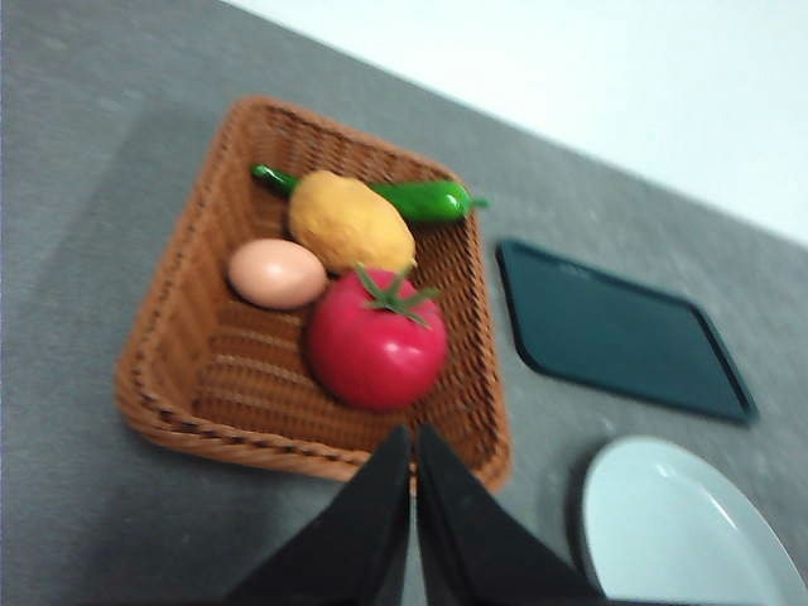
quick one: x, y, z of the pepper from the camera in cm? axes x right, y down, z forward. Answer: (0.8, -8.0, 43.3)
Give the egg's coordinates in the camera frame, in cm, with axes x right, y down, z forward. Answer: (-8.2, -1.9, 34.3)
